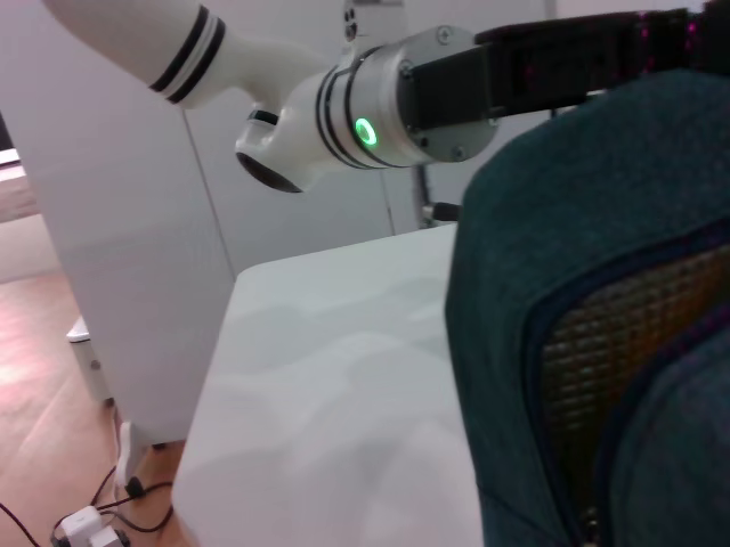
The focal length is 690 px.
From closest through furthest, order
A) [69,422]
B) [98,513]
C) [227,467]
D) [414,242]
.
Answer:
[227,467] < [414,242] < [98,513] < [69,422]

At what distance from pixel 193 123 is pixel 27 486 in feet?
3.855

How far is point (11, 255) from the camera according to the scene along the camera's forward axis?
381.7cm

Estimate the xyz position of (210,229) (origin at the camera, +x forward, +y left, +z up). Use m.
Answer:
(1.433, 0.335, 0.097)

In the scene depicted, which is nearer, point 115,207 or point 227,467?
point 227,467

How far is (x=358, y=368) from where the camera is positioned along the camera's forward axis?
19.54 inches

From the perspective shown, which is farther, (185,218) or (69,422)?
(69,422)

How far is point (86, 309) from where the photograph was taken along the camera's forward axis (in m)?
1.553

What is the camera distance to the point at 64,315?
303.4 cm

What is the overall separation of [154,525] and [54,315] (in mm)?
1745

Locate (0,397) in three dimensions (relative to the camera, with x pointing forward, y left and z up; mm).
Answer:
(2387, 1273, -415)

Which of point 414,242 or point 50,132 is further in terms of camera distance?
point 50,132

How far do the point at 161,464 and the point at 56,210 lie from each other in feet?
2.414

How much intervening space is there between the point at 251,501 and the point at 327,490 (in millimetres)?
41

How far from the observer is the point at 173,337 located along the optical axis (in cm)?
157.6

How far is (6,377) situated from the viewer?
8.299 ft

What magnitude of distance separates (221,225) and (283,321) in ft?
2.858

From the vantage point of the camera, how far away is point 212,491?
1.263ft

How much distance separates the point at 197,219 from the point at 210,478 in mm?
1084

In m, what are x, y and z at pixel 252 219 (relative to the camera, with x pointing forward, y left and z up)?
(1.405, 0.243, 0.116)

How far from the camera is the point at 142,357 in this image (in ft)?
5.300

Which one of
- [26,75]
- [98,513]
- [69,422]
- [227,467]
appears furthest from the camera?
[69,422]

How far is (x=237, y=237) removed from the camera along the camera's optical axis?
1428 mm
